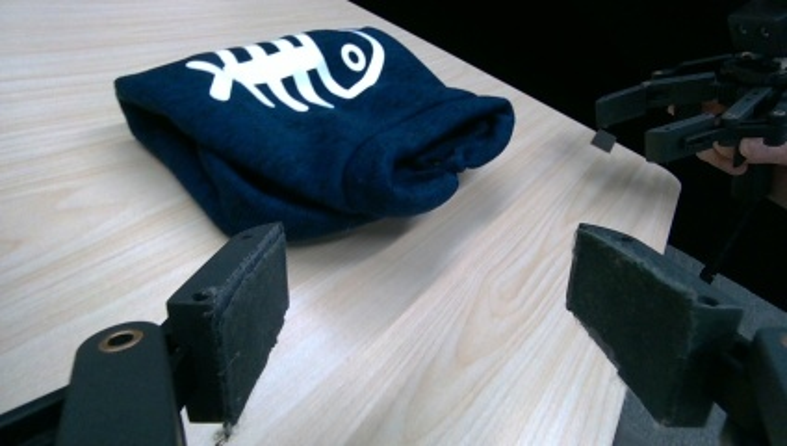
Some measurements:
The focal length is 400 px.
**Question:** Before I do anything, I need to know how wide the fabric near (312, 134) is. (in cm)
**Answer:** Around 20.0 cm

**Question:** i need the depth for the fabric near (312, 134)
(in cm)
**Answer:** Around 20.3 cm

